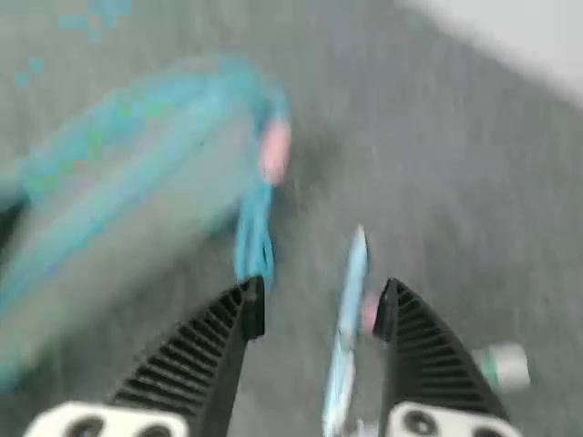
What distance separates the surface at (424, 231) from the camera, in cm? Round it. 29 cm.
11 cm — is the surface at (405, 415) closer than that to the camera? yes
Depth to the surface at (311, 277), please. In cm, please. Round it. Maybe 28 cm.
